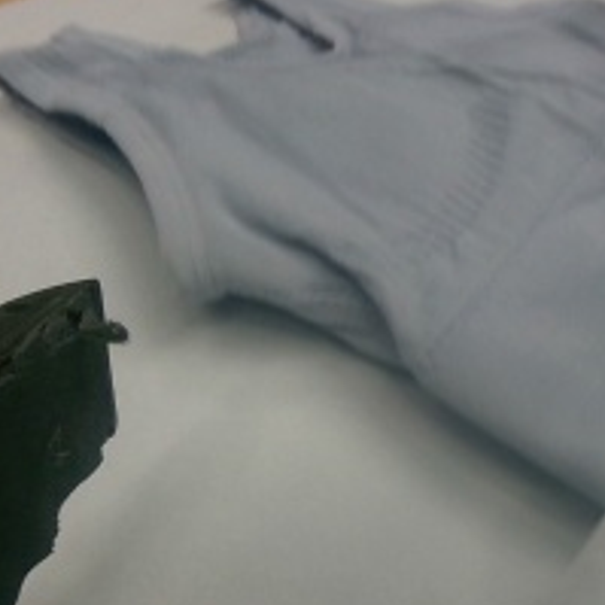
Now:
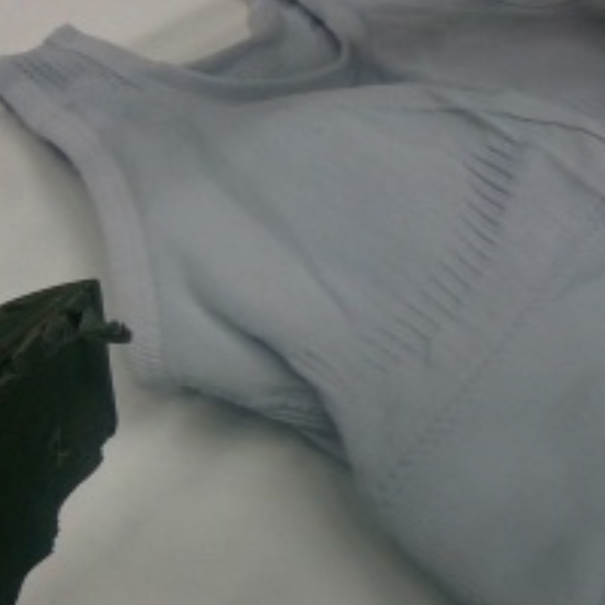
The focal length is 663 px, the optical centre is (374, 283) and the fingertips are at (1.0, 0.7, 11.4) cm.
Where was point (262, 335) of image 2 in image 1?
[302, 235]
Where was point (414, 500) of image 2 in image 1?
[461, 361]
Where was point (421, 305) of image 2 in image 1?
[442, 215]
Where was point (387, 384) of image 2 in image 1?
[421, 273]
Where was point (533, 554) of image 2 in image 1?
[573, 408]
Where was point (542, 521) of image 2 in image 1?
[576, 383]
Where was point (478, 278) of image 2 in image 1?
[490, 196]
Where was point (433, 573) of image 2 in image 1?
[484, 424]
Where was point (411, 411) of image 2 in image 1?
[447, 295]
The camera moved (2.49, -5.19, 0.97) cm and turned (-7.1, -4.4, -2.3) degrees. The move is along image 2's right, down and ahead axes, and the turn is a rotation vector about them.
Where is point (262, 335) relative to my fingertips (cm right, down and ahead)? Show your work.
Same point in image 1: (302, 235)
Lens distortion: small
Without the rotation = (302, 235) rotated by (7.1, 4.4, 2.3) degrees = (356, 150)
Disparity in y = 150 - 335 = -185 px
Pixels from centre = 150 - 283 = -133 px
Depth = (focal length × move down - pixels from centre × move ahead) / disparity = (663 × (-5.19) - (-133) × 0.97) / (-185) = (-3440.97 - (-129.01)) / (-185) = -3311.96 / (-185) = 17.9 cm
Right of the camera = (x - centre x) × depth / focal length = (262 - 374) × 17.9 / 663 = -3.0 cm
Down from the camera = (y - centre y) × depth / focal length = (335 - 283) × 17.9 / 663 = 1.4 cm
From the fingertips = (right, down, depth) - fingertips = (-3.0, 1.4, 17.9) - (1.0, 0.7, 11.4) = (-4.0, 0.7, 6.5) cm
Between the fingers? no
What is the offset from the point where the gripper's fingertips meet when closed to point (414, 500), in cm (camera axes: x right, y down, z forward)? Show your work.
Same point in image 1: (461, 361)
Lens distortion: small
Without the rotation = (461, 361) rotated by (7.1, 4.4, 2.3) degrees = (511, 283)
Disparity in y = 283 - 500 = -217 px
Pixels from centre = 283 - 283 = 0 px
Depth = (focal length × move down - pixels from centre × move ahead) / disparity = (663 × (-5.19) - 0 × 0.97) / (-217) = (-3440.97 - 0) / (-217) = -3440.97 / (-217) = 15.9 cm
Right of the camera = (x - centre x) × depth / focal length = (414 - 374) × 15.9 / 663 = 1.0 cm
Down from the camera = (y - centre y) × depth / focal length = (500 - 283) × 15.9 / 663 = 5.2 cm
From the fingertips = (right, down, depth) - fingertips = (1.0, 5.2, 15.9) - (1.0, 0.7, 11.4) = (0.0, 4.5, 4.5) cm
Between the fingers? no
